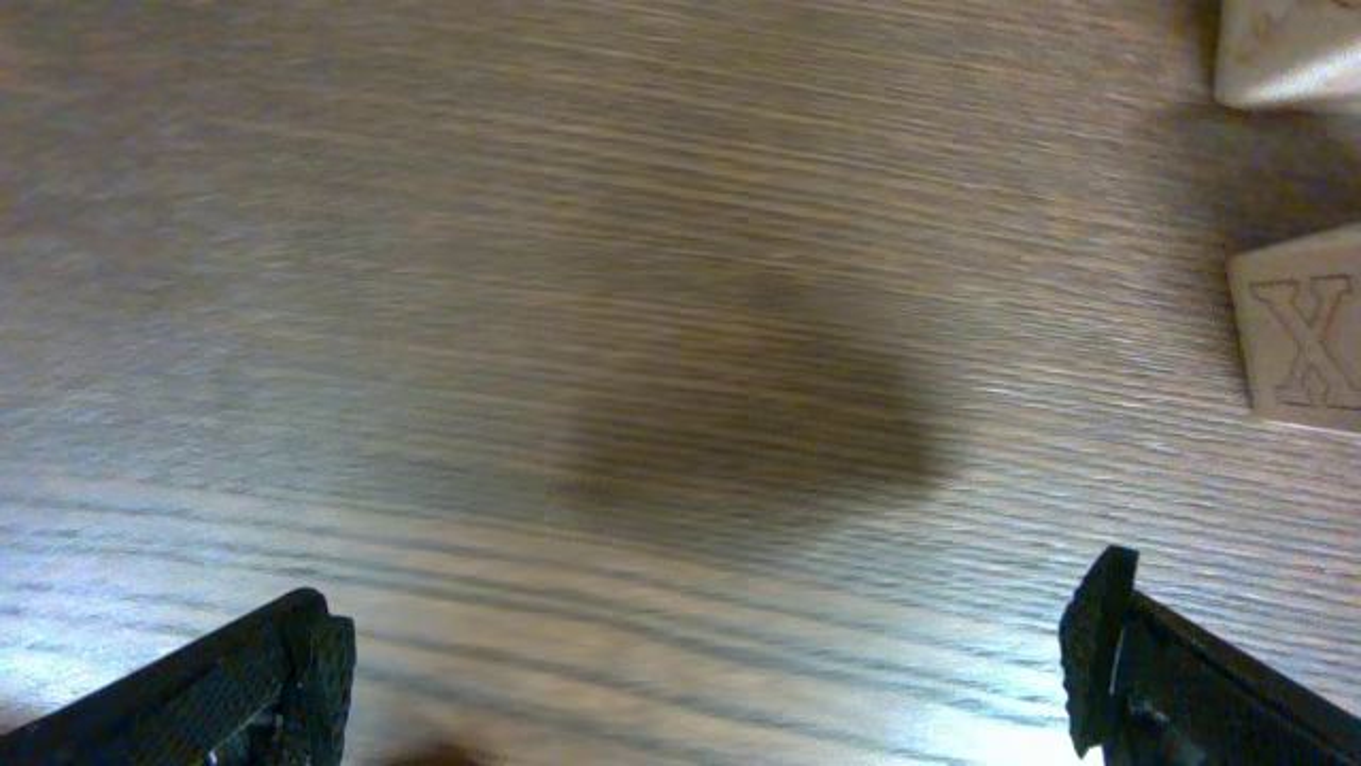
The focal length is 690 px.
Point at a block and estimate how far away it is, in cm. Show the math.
Location: (1298, 277)
Edge pixels: (1295, 241), (1295, 422)
Apparent size = 422 - 241 = 181 px
True size ≈ 2.9 cm
Distance = focal length * true size / apparent size = 690 * 2.9 / 181 = 11.1 cm
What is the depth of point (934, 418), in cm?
12.1
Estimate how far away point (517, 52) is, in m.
0.118
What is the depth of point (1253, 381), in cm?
11.7
